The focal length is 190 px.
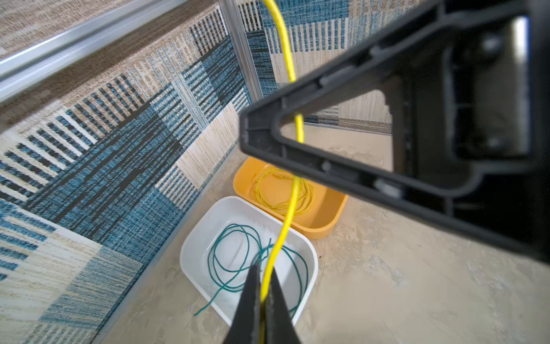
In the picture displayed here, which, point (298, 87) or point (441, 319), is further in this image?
point (441, 319)

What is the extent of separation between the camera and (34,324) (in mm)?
327

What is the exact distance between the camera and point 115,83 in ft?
1.17

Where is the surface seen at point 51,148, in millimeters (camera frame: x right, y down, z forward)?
(-335, -26, 304)

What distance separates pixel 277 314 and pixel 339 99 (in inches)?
2.92

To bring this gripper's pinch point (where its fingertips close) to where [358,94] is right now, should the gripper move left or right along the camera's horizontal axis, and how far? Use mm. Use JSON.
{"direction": "right", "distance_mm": 36}

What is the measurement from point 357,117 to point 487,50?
0.58 meters

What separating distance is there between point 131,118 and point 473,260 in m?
0.65

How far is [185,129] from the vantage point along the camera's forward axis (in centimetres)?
49.9

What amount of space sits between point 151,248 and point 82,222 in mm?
162

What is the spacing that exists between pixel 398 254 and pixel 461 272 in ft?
0.27

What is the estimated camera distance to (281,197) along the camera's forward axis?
464 millimetres

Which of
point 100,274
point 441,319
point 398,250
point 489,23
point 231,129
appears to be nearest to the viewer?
point 489,23

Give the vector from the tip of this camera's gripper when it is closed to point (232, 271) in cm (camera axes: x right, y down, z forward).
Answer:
(-6.0, 13.7, 27.4)

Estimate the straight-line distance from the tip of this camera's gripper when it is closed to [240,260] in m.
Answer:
0.33

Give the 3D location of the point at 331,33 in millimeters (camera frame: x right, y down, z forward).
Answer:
(157, -291, 450)

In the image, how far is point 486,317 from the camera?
0.27m

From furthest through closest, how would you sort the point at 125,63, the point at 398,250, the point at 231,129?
the point at 231,129
the point at 125,63
the point at 398,250

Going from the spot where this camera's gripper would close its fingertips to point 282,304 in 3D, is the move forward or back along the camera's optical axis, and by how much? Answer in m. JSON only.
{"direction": "back", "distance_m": 0.024}

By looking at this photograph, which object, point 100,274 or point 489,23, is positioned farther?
point 100,274

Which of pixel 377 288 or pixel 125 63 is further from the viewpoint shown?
pixel 125 63

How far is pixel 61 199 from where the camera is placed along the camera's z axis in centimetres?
32.7

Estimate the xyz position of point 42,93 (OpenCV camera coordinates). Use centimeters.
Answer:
(-32.7, -10.0, 28.4)

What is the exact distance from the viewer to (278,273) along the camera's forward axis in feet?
1.20

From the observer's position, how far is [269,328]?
61 mm

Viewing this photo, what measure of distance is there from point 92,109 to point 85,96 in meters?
0.02

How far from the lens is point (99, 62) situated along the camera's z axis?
33.1 cm
